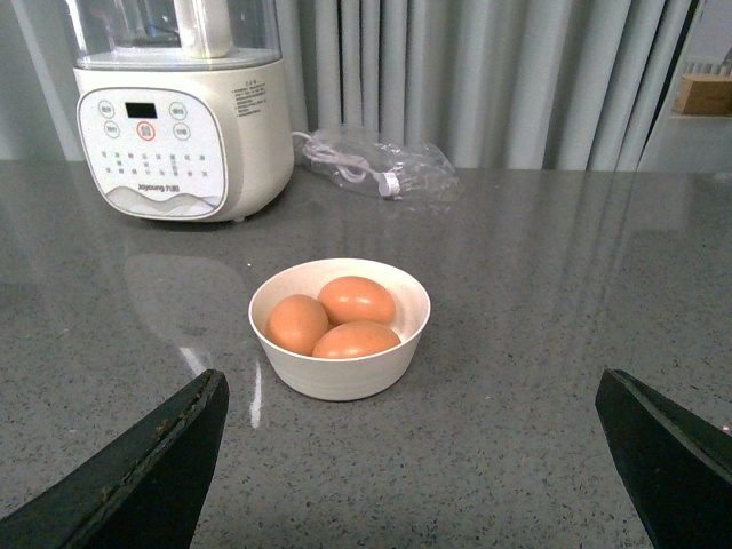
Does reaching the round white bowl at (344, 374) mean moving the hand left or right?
left
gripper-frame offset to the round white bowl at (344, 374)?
2.1 centimeters left, 11.1 centimeters down, 12.7 centimeters forward
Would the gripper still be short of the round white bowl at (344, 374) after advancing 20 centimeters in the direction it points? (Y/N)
N
